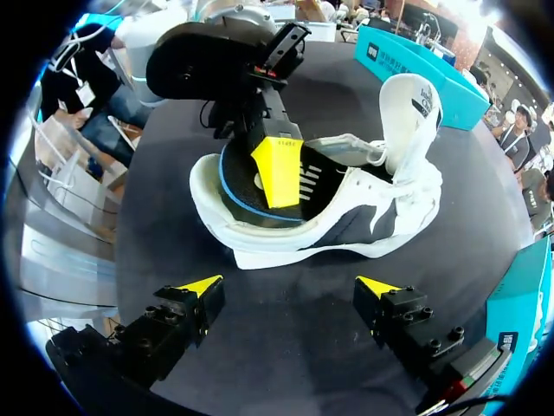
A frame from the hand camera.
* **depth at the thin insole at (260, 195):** 0.10 meters.
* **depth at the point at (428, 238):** 0.21 meters.
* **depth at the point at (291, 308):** 0.18 meters.
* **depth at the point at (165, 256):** 0.21 meters.
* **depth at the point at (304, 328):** 0.18 meters.
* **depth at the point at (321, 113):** 0.30 meters.
